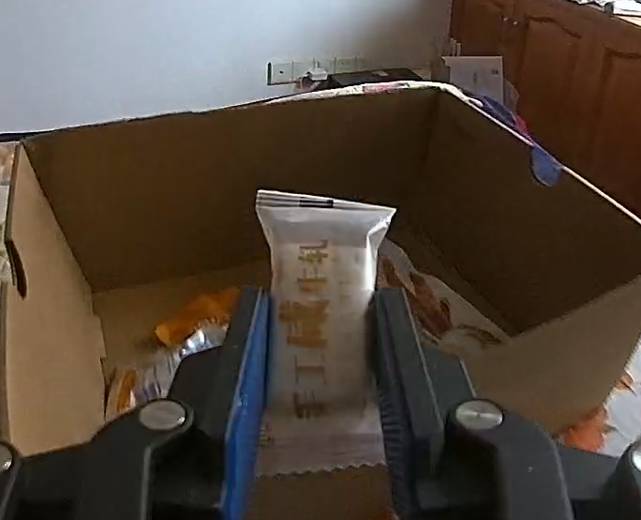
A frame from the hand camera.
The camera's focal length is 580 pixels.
Ranking the spot at [569, 118] and the spot at [458, 455] by distance from the camera, which comes out farther?
Answer:
The spot at [569, 118]
When you look at this photo, can you tell me which of the two, the spot at [110, 393] or the spot at [387, 124], is positioned farther away from the camera that took it?
Answer:
The spot at [387, 124]
What's the as-the-crow-flies distance from the spot at [186, 331] to the spot at [336, 373] in cm?
Answer:
Around 25 cm
How far back from the lens is the spot at [336, 373] in cm?
Answer:
Around 11 cm
Estimate how far from the lens the spot at [407, 377] is. In cm, please.
Answer:
Around 9 cm
Find the distance between the spot at [186, 331] and the camera. In cm, please.
Answer:
Around 35 cm
Please give distance of the spot at [110, 393] from the spot at [407, 377]. In cm, please.
Answer:
Around 27 cm
